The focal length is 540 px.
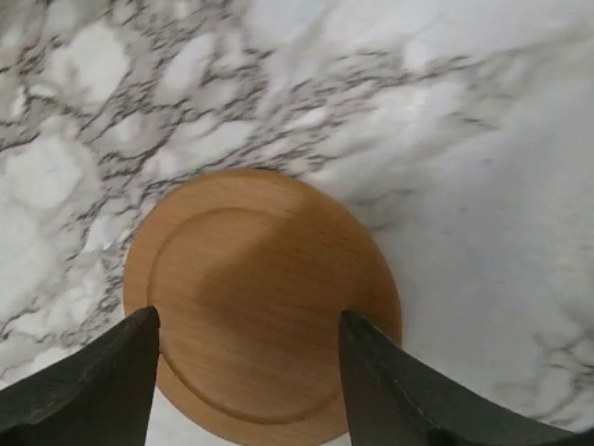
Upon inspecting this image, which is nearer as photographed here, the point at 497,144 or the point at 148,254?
the point at 497,144

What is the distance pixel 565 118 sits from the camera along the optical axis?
12.9 cm

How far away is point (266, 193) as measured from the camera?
15.4 cm

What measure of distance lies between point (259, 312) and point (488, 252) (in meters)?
0.067

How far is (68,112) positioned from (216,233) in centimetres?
6.4

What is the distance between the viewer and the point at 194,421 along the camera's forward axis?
0.591 ft

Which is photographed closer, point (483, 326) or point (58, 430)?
point (58, 430)

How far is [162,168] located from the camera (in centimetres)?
16.7

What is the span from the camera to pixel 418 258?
0.148 meters

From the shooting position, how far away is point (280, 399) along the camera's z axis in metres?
0.167

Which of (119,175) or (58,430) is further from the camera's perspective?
(119,175)

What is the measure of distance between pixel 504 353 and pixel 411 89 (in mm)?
74

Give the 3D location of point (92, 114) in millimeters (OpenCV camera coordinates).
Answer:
(-65, -34, 171)

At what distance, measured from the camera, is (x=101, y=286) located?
187 mm

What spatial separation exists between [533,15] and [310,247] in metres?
0.077

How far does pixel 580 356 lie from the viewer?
0.459ft

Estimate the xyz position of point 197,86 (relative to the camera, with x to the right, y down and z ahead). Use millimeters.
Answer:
(-29, -39, 157)

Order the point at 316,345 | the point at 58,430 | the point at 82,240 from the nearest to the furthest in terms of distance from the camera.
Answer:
the point at 58,430, the point at 316,345, the point at 82,240

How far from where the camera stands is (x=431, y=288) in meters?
0.149

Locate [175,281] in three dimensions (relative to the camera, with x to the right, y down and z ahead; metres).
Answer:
(-0.039, 0.019, 0.170)

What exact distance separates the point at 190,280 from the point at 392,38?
91 mm

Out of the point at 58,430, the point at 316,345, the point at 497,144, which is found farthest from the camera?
the point at 316,345
